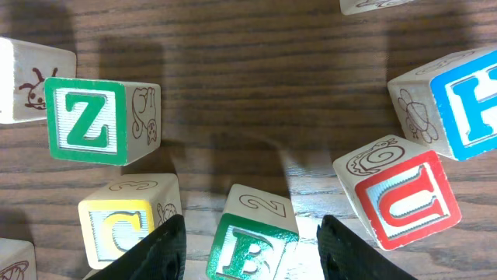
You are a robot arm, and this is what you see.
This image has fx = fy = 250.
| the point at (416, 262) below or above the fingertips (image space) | below |
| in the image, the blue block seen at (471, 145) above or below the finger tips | above |
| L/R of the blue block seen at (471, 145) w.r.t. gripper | right |
